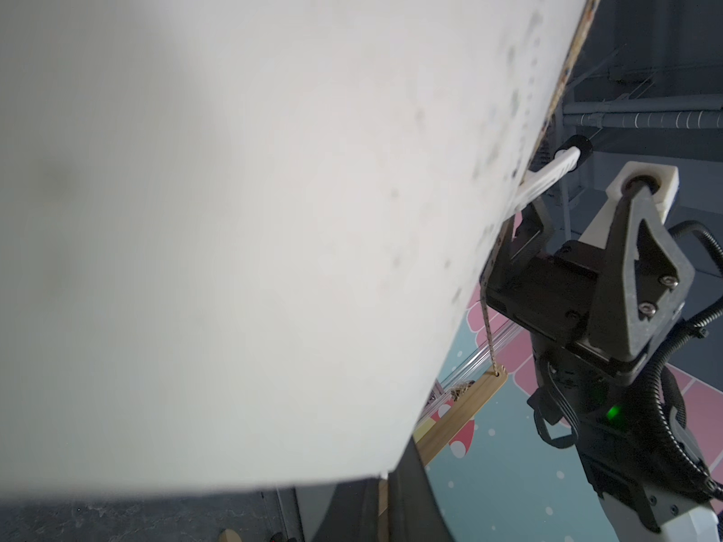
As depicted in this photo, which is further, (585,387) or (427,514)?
(585,387)

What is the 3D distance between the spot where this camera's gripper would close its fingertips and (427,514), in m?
0.037

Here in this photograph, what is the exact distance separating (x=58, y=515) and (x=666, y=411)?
1.731 feet

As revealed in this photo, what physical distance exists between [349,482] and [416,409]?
2.3cm

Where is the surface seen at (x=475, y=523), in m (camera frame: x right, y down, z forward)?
(0.283, 0.582, 0.746)

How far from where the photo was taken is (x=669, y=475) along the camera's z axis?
0.199 m

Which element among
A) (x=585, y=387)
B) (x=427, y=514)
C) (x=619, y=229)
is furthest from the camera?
(x=585, y=387)

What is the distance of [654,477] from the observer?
7.92 inches

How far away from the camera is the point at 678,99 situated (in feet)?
4.984

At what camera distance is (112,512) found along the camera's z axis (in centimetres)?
35.5

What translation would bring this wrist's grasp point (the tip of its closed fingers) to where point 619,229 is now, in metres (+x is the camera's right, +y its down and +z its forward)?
(0.106, -0.065, 0.028)

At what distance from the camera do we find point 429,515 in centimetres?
6.0

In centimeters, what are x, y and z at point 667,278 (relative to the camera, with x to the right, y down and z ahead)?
(14.3, 0.3, 13.3)

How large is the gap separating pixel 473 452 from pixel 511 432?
0.393 feet

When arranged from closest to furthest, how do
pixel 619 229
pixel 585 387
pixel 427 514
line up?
pixel 427 514, pixel 619 229, pixel 585 387

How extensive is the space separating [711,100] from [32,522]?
2522 mm

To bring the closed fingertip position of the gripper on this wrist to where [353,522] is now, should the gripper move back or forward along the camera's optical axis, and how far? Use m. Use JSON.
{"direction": "back", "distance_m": 0.036}

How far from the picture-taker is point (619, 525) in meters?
0.228

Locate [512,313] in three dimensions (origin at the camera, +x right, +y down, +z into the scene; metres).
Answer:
(0.101, 0.027, 0.198)

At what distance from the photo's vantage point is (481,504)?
0.766m

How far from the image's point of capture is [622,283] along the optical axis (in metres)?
0.128

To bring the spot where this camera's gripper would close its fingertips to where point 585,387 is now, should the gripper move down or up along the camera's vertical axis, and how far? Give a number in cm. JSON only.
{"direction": "down", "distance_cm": 2.7}

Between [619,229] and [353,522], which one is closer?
[353,522]

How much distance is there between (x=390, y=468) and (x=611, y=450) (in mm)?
244

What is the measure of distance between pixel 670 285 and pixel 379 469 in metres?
0.154

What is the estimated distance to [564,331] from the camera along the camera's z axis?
166 mm
